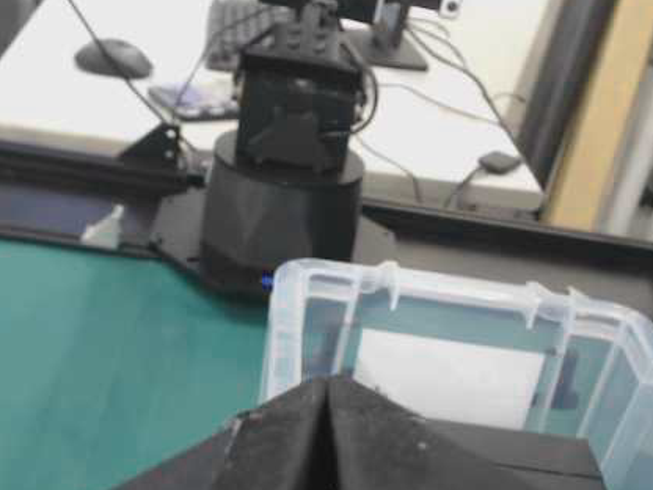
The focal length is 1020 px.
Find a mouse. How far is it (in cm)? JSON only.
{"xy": [129, 58], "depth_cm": 133.4}
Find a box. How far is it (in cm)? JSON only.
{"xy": [594, 372], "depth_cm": 50.4}
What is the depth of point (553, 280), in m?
0.917
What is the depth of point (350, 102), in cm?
76.1
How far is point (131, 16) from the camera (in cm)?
157.7
